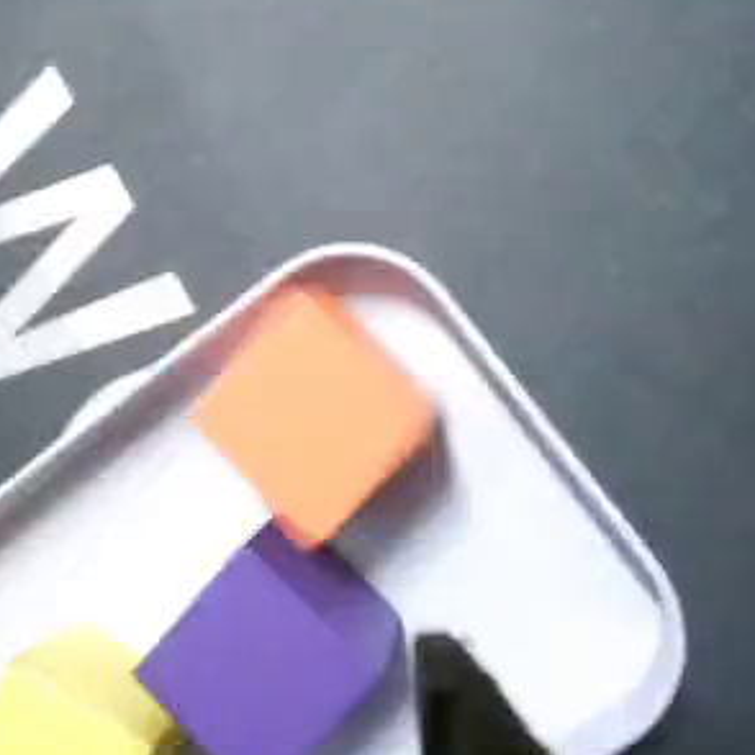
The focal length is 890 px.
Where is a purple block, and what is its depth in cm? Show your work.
Position in the image: (263, 666)
Edges: (193, 739), (355, 570)
Span in the image = sqrt((355 - 193)^2 + (739 - 570)^2) = 234 px
Real span ≈ 3.4 cm
Depth = focal length * real span / span in the image = 890 * 3.4 / 234 = 12.9 cm
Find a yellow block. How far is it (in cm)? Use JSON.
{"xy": [70, 753], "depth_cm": 12.2}
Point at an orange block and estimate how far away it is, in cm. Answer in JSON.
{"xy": [317, 409], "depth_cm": 12.2}
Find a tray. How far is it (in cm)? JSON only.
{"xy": [561, 576], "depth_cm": 13.9}
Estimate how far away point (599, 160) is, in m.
0.141
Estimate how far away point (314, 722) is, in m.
0.117
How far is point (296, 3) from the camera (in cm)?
14.9
